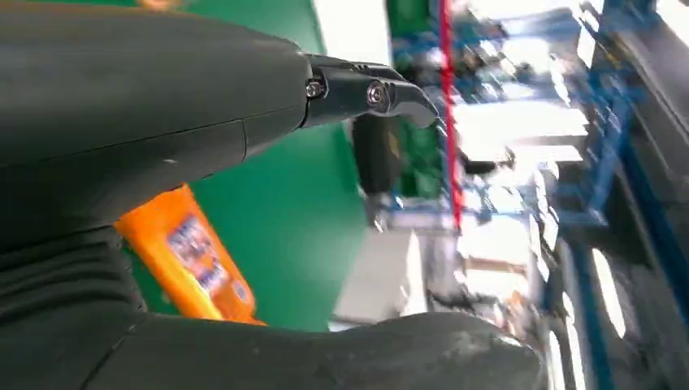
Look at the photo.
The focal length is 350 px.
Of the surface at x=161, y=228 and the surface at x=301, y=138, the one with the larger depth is the surface at x=301, y=138.
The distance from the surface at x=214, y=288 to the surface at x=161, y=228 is 10cm.
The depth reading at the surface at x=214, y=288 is 41cm.
